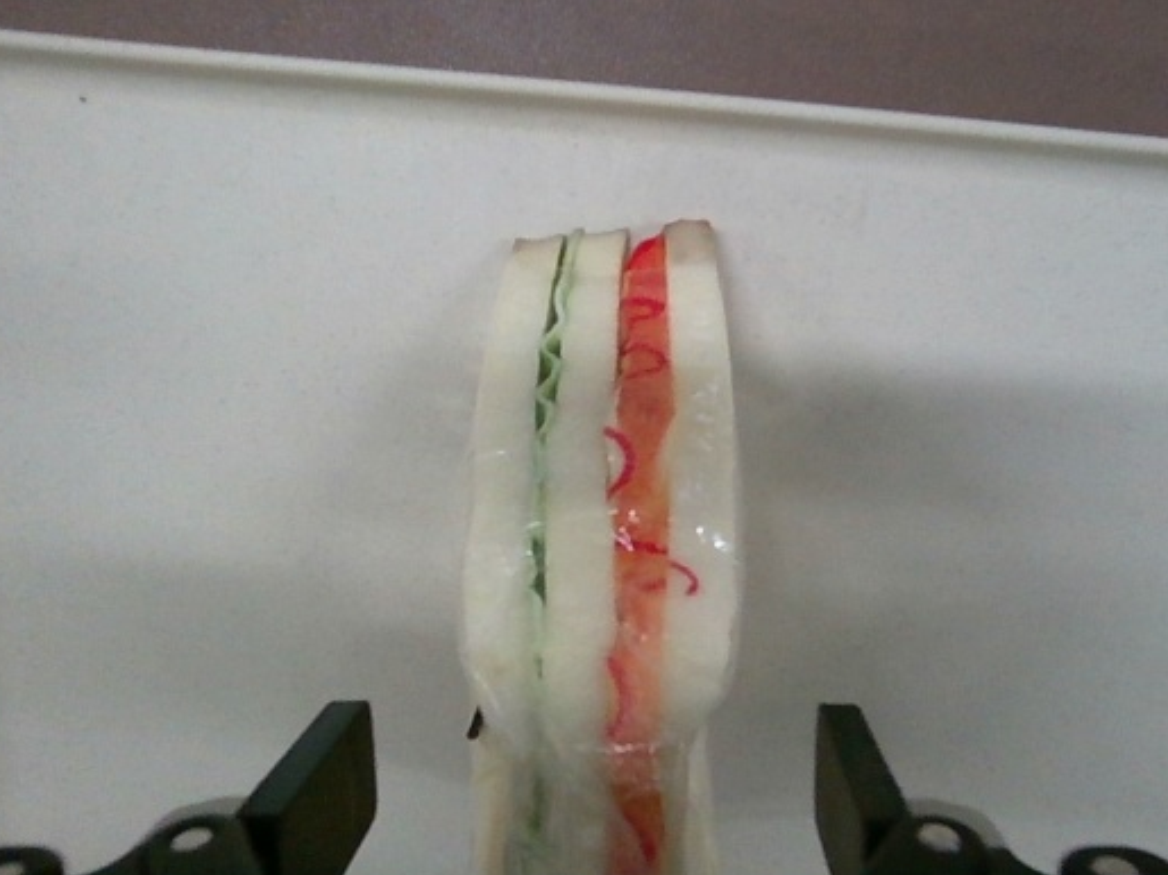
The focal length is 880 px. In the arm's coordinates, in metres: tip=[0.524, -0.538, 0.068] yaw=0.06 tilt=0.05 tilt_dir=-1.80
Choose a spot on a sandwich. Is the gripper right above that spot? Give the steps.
Sandwich: at (604, 570)
Where the gripper would land: (600, 726)
Error right in the image ≈ 0.002 m
Error up in the image ≈ 0.033 m
Image right, in the arm's axes = (cos(yaw), sin(yaw)) = (cos(0.06), sin(0.06)) = (0.998, 0.060)
Image up, in the arm's axes = (-sin(yaw), cos(yaw)) = (-0.060, 0.998)
Move = error right * image right + error up * image up = 0.002 * (0.998, 0.060) + 0.033 * (-0.060, 0.998) = (0.000, 0.033) m
New position = tip + move = (0.524, -0.538) + (0.000, 0.033) = (0.524, -0.505) m
Length of the move = sqrt(0.000^2 + 0.033^2) = 0.033 m
Lined up (within 0.02 m)? 0.033 >= 0.02, so no
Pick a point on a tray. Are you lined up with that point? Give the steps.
Tray: at (207, 343)
Where the gripper would land: (600, 726)
Error right in the image ≈ -0.098 m
Error up in the image ≈ 0.066 m
Image right, in the arm's axes = (cos(yaw), sin(yaw)) = (cos(0.06), sin(0.06)) = (0.998, 0.060)
Image up, in the arm's axes = (-sin(yaw), cos(yaw)) = (-0.060, 0.998)
Move = error right * image right + error up * image up = -0.098 * (0.998, 0.060) + 0.066 * (-0.060, 0.998) = (-0.102, 0.060) m
New position = tip + move = (0.524, -0.538) + (-0.102, 0.060) = (0.422, -0.478) m
Length of the move = sqrt((-0.102)^2 + 0.060^2) = 0.118 m
Lined up (within 0.02 m)? 0.118 >= 0.02, so no
